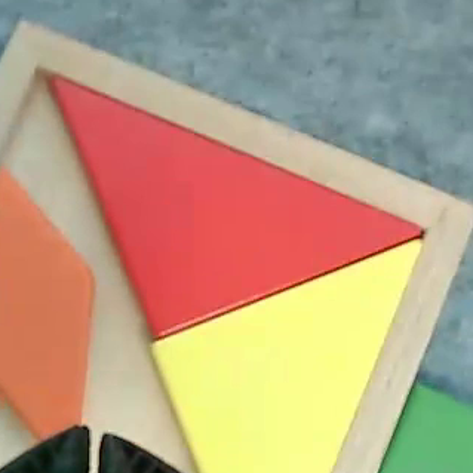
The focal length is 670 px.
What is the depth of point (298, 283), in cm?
15.7
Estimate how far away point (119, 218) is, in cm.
15.8
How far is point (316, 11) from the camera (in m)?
0.18
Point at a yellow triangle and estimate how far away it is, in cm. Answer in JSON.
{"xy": [266, 378], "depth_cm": 15.5}
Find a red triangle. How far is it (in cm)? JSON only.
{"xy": [217, 227], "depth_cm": 15.8}
